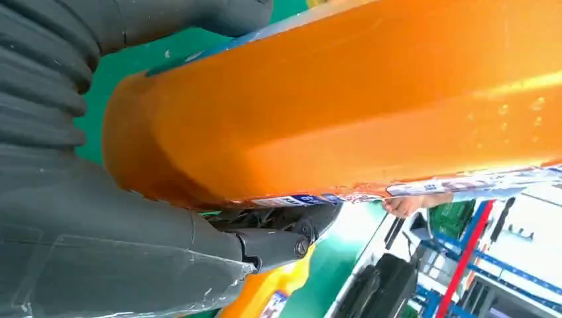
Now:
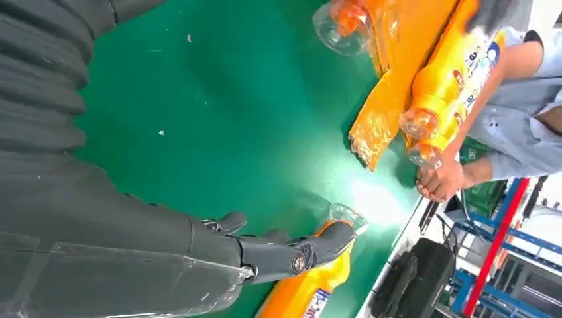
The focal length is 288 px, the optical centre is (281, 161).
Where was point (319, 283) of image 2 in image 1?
[277, 286]
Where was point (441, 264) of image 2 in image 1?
[403, 278]
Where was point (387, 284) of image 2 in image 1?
[350, 295]
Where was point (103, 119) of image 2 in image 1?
[82, 119]
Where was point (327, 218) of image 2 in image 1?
hidden
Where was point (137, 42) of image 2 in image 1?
[119, 55]
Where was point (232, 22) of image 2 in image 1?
[207, 43]
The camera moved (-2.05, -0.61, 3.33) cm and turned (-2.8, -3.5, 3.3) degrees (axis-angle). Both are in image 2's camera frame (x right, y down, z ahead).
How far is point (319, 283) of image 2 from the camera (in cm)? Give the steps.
In image 1: (277, 286)
Lens distortion: small
With the camera's turn undone = (277, 286) rotated by (2.8, 3.5, -3.3) degrees = (301, 269)
Shift in x = 301 − 319 = -18 px
Pixels from centre = 301 − 281 = 20 px
Depth = (focal length × move right − pixels from centre × move ahead) ÷ shift = (288 × (-2.05) − 20 × 3.33) ÷ (-18) = (-590.4 − 66.6) ÷ (-18) = -657 ÷ (-18) = 36.5 cm
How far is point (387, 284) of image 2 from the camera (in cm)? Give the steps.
In image 1: (350, 295)
Lens distortion: small
With the camera's turn undone = (350, 295) rotated by (2.8, 3.5, -3.3) degrees = (374, 276)
Shift in x = 374 − 387 = -13 px
Pixels from centre = 374 − 281 = 93 px
Depth = (focal length × move right − pixels from centre × move ahead) ÷ shift = (288 × (-2.05) − 93 × 3.33) ÷ (-13) = (-590.4 − 309.69) ÷ (-13) = -900.09 ÷ (-13) = 69.2 cm
